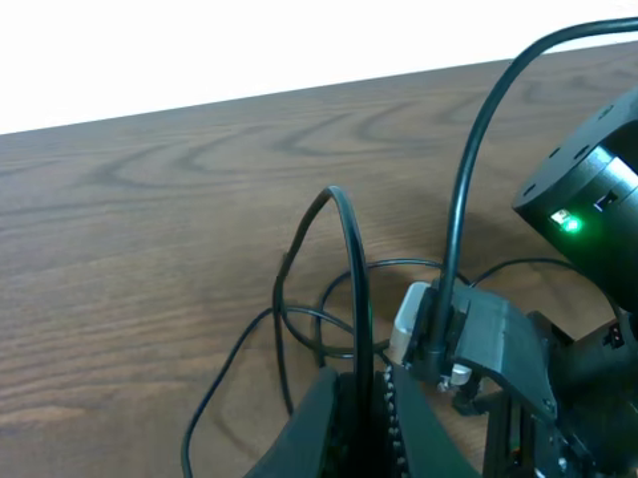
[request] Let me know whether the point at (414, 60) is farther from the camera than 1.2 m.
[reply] nope
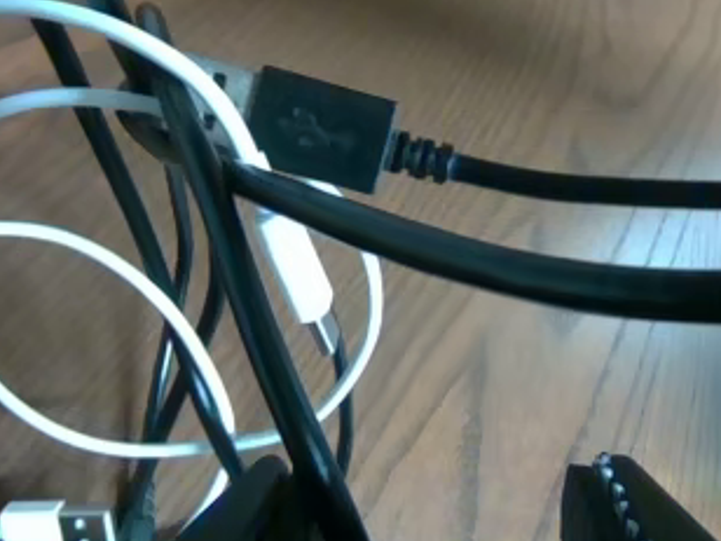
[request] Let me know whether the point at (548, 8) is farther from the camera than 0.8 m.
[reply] nope
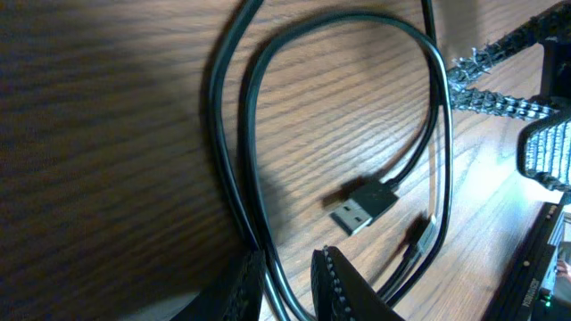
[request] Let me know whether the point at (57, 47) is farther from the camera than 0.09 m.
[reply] nope
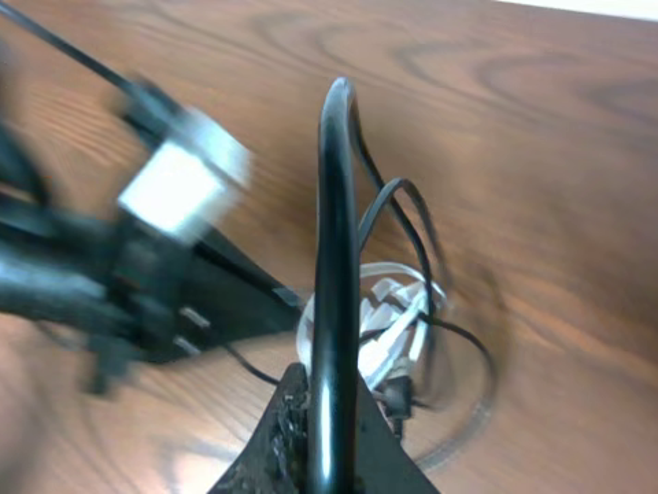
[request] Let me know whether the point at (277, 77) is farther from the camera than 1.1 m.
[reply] nope
